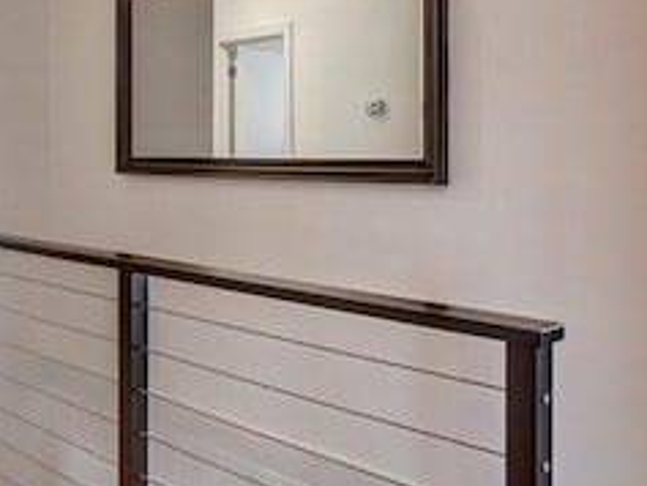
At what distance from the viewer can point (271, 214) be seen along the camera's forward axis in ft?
10.5

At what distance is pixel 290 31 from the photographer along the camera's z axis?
10.1 feet

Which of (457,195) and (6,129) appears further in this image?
(6,129)

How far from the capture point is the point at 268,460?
10.7ft

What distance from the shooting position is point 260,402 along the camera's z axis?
10.7 ft

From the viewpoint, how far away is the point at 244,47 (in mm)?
3255

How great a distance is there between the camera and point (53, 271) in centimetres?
420

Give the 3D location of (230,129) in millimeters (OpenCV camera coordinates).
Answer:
(-372, -458, 3328)

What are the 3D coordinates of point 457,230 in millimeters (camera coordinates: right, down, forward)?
(393, -47, 2549)

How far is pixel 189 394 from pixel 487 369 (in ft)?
5.02

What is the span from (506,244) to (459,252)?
0.17m

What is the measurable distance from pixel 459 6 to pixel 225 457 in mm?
2009

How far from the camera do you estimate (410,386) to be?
2696mm

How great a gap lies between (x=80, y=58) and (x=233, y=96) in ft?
3.83

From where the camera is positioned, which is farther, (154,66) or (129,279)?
(154,66)

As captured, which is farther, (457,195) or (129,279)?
(457,195)

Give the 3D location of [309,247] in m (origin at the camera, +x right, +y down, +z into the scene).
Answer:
(-0.05, 0.00, 3.05)

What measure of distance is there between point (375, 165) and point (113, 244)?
168 centimetres

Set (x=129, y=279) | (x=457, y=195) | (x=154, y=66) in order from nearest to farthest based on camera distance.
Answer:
(x=129, y=279) → (x=457, y=195) → (x=154, y=66)

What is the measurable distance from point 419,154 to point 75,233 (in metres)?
2.18

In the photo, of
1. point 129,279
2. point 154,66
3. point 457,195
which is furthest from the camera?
point 154,66

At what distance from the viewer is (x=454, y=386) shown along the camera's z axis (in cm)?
258

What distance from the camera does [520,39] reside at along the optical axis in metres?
2.33
